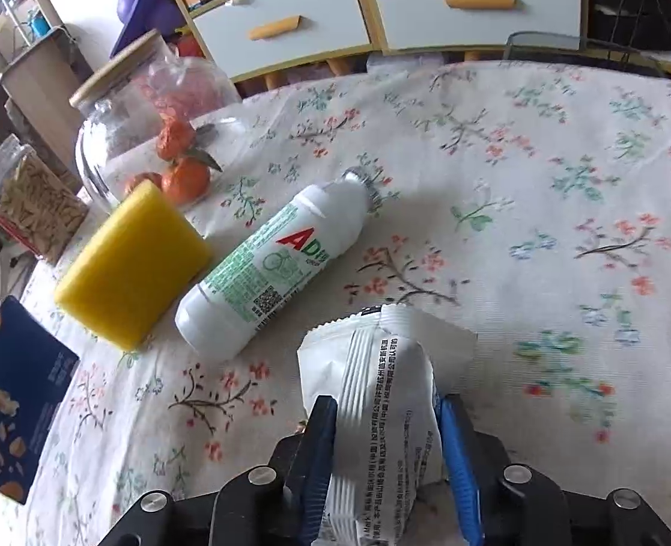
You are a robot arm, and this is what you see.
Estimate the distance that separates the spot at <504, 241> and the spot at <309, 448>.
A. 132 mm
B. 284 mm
A. 132 mm

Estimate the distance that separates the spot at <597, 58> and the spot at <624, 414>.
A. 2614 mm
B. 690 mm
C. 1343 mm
B. 690 mm

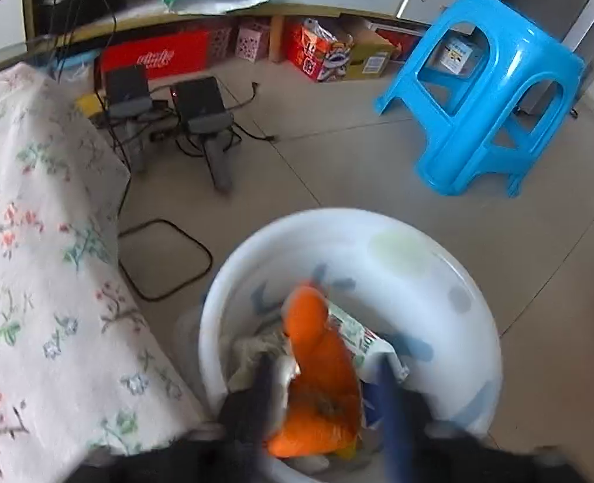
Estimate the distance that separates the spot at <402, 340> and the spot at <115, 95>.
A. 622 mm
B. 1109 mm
A. 622 mm

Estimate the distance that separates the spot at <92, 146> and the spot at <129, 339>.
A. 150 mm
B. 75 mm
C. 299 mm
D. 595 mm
C. 299 mm

